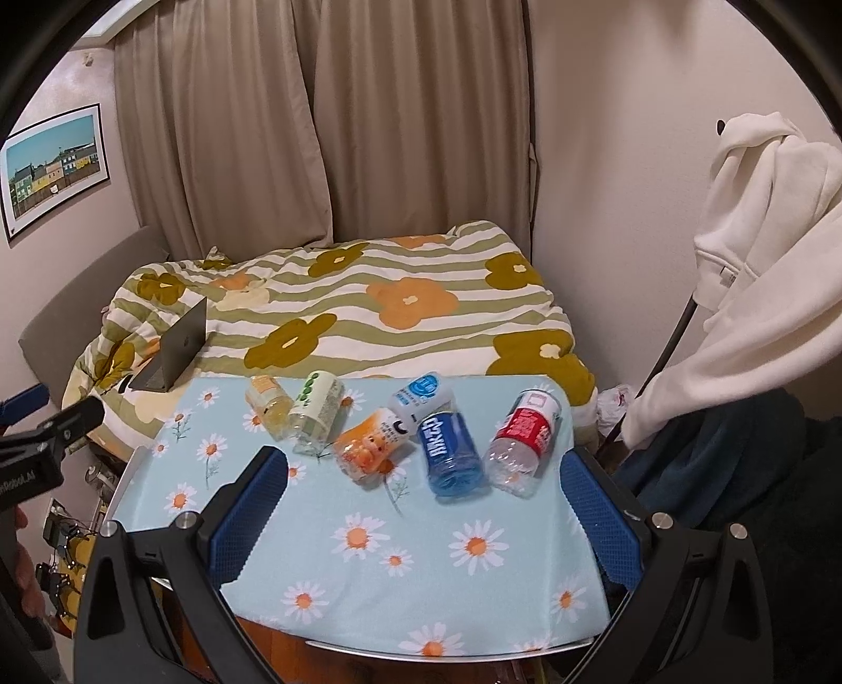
What distance separates the blue bottle at (454,466) from the camera (inches)? Round it. Leave out the unit.
Answer: 13
would the blue bottle at (454,466) be more than 1 inch across
Write 1 for yes and 0 for no.
Answer: 1
